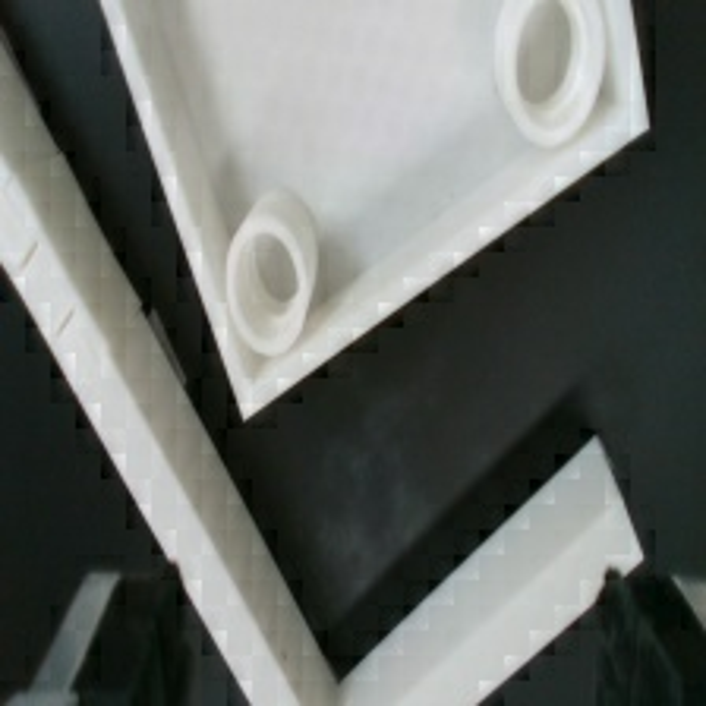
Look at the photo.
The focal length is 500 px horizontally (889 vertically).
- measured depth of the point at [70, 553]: 25.7 centimeters
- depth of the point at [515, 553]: 22.3 centimeters
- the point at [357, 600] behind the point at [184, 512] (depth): 3.9 centimeters
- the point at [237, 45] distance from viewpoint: 19.8 centimeters
